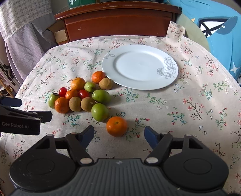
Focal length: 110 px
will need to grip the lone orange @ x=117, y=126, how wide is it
It's about 3.4 centimeters across.
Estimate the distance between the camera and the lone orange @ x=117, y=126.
Somewhere near 16.5 centimeters.
